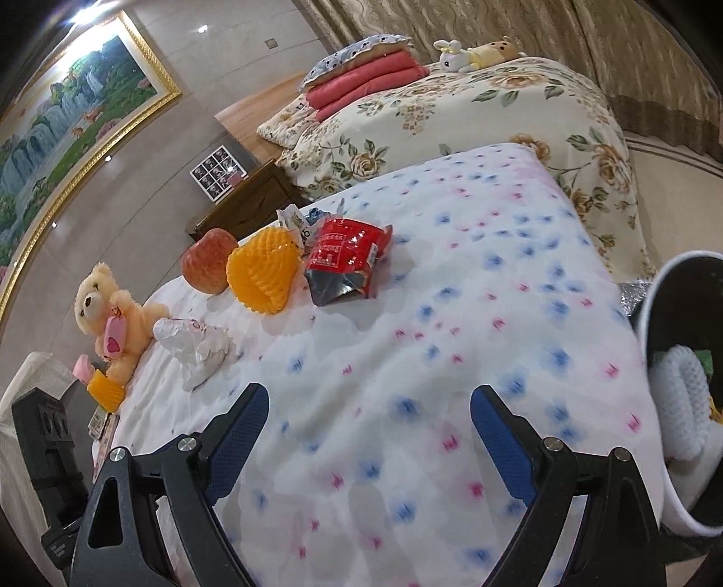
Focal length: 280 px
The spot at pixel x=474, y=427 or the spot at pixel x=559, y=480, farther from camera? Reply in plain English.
Of the spot at pixel x=474, y=427 and the spot at pixel x=559, y=480, the more distant from the viewpoint is the spot at pixel x=474, y=427.
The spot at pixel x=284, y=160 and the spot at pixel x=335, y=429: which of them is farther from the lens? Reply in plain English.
Checking the spot at pixel x=284, y=160 against the spot at pixel x=335, y=429, the farther from the camera turns out to be the spot at pixel x=284, y=160.
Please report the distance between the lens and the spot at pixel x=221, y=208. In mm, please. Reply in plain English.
Seen from the camera, the spot at pixel x=221, y=208 lies at a depth of 1122mm.
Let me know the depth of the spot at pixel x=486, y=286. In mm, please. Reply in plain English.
Looking through the camera, the spot at pixel x=486, y=286 is about 156mm away.
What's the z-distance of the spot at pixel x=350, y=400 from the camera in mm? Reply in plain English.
The distance from the camera to the spot at pixel x=350, y=400 is 153mm.
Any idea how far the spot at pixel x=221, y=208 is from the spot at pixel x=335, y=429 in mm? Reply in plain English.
The 3D distance between the spot at pixel x=221, y=208 and the spot at pixel x=335, y=429 comes to 1305mm.
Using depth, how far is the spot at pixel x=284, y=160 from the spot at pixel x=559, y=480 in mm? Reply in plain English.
The segment joining the spot at pixel x=284, y=160 and the spot at pixel x=559, y=480 has a length of 1526mm.
